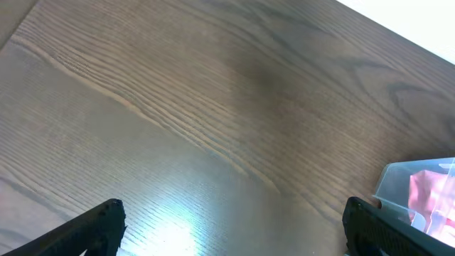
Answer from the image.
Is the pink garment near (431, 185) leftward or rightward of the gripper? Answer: right
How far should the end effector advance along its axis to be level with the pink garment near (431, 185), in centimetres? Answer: 18.2
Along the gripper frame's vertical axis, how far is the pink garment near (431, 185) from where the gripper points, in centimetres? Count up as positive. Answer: -14.0
